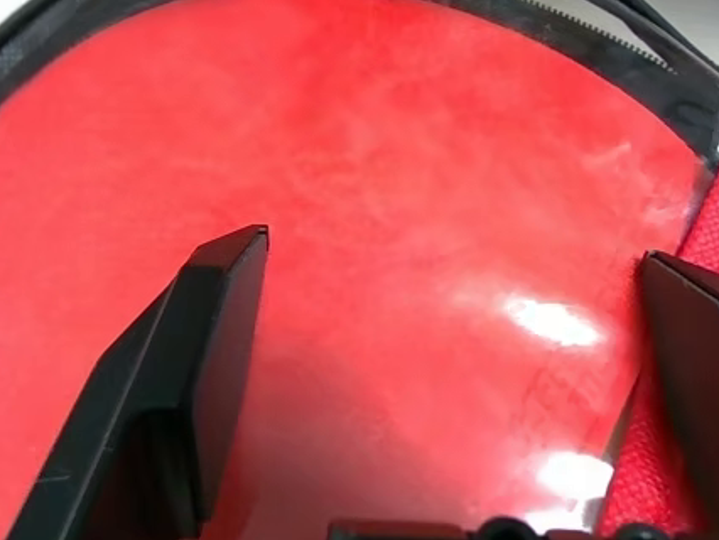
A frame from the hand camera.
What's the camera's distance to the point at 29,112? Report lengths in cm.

around 14.6 centimetres

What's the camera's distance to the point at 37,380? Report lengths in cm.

around 12.9 centimetres

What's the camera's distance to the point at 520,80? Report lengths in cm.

around 14.3 centimetres

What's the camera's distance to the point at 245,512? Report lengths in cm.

around 12.1 centimetres

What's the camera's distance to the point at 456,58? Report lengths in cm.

around 14.5 centimetres

